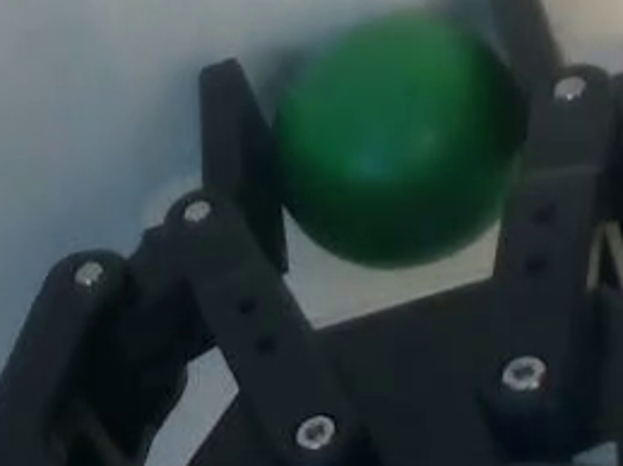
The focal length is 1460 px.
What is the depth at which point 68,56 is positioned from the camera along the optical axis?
266 millimetres

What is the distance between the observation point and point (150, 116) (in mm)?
274

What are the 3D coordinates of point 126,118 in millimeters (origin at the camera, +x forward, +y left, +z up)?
(274, 35, 22)

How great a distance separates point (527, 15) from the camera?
249 millimetres

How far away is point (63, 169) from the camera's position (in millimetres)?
281

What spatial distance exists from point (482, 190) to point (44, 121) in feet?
0.28

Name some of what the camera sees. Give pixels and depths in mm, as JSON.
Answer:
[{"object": "green ball", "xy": [395, 138], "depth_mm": 242}]

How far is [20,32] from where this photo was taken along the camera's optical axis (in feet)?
0.86

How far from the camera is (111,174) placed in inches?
11.08

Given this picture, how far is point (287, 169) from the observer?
0.836ft

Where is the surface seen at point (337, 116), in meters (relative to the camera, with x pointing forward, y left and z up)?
(0.247, -0.004, 0.020)

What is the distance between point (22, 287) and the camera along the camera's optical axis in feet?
0.98

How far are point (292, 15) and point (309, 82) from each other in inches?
0.58

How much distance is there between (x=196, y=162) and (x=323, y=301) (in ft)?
0.14
